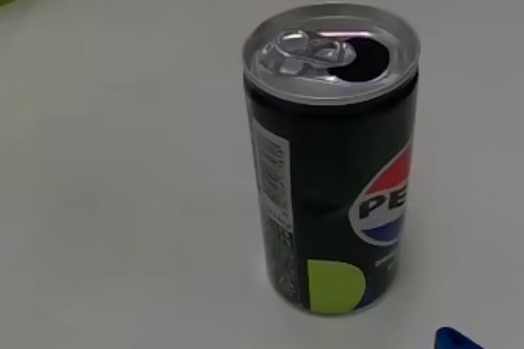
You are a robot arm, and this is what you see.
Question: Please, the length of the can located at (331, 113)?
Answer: ~11.3 cm

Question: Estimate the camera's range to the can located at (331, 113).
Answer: ~17.1 cm

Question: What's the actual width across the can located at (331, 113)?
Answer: ~4.9 cm

